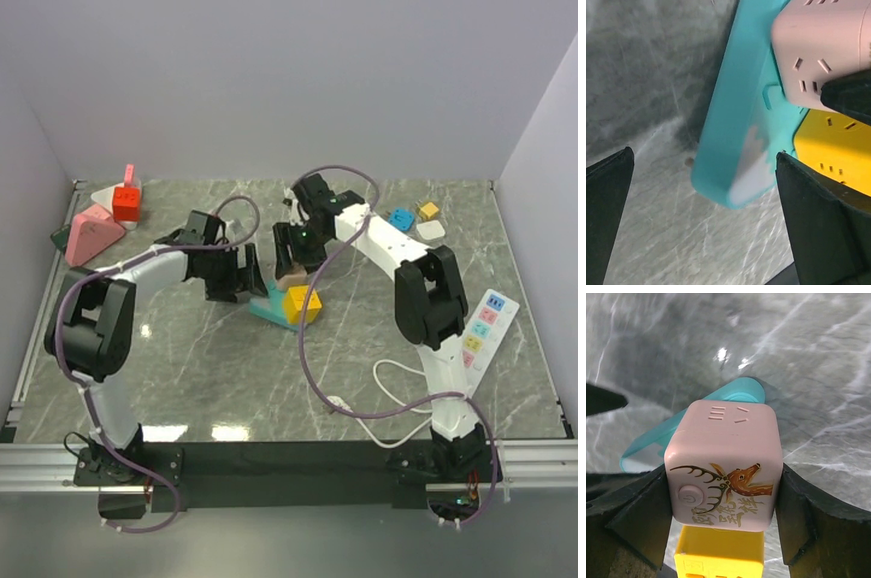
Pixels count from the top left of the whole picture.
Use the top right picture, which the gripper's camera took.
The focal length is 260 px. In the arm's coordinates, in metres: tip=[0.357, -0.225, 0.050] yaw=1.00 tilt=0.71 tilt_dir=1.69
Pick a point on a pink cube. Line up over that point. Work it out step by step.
Pink cube: pixel (849, 30)
Where the gripper would land: (702, 155)
Gap right in the picture ≈ 0.043 m
Gap up in the picture ≈ 0.070 m
Picture right, in the arm's axes = (cos(yaw), sin(yaw)) = (cos(1.00), sin(1.00)) = (0.540, 0.841)
Picture up, in the arm's axes = (-sin(yaw), cos(yaw)) = (-0.841, 0.540)
Move = gap right * picture right + gap up * picture up = 0.043 * (0.540, 0.841) + 0.070 * (-0.841, 0.540) = (-0.036, 0.074) m
New position = tip + move = (0.357, -0.225) + (-0.036, 0.074) = (0.321, -0.151) m
Distance to move = sqrt((-0.036)^2 + 0.074^2) = 0.082 m
Lined up before the move (within 0.02 m)? 0.082 >= 0.02, so no
